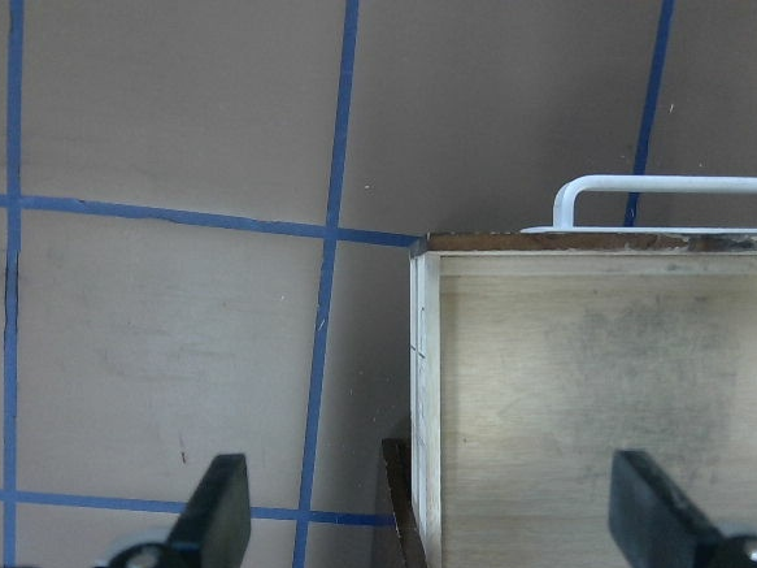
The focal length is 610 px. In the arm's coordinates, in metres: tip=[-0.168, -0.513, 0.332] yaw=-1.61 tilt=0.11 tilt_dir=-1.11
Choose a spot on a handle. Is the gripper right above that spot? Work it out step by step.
Handle: at (590, 182)
Spot straight below the gripper: (371, 295)
Error right in the image ≈ 0.118 m
Error up in the image ≈ 0.080 m
Image right, in the arm's axes = (cos(yaw), sin(yaw)) = (cos(-1.61), sin(-1.61)) = (-0.039, -0.999)
Image up, in the arm's axes = (-sin(yaw), cos(yaw)) = (0.999, -0.039)
Move = error right × image right + error up × image up = 0.118 × (-0.039, -0.999) + 0.080 × (0.999, -0.039) = (0.075, -0.121) m
New position = tip + move = (-0.168, -0.513) + (0.075, -0.121) = (-0.093, -0.634) m
Length of the move = √(0.075² + (-0.121)²) = 0.142 m
Lined up (within 0.02 m)? 0.142 ≥ 0.02, so no
